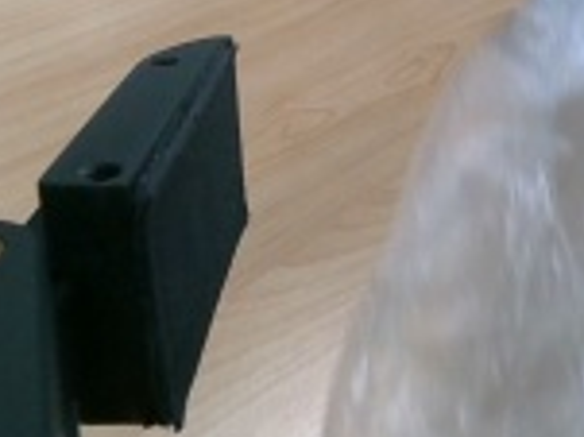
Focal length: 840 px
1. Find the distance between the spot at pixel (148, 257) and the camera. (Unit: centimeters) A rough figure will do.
Approximately 8 cm.
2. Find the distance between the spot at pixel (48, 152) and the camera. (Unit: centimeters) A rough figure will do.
Approximately 34 cm.
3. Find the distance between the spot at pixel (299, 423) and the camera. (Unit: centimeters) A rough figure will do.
Approximately 27 cm.
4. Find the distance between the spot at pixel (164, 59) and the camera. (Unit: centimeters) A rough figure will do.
Approximately 10 cm.
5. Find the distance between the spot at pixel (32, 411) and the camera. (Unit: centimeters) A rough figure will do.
Approximately 6 cm.
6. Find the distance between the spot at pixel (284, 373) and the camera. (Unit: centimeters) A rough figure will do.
Approximately 28 cm.
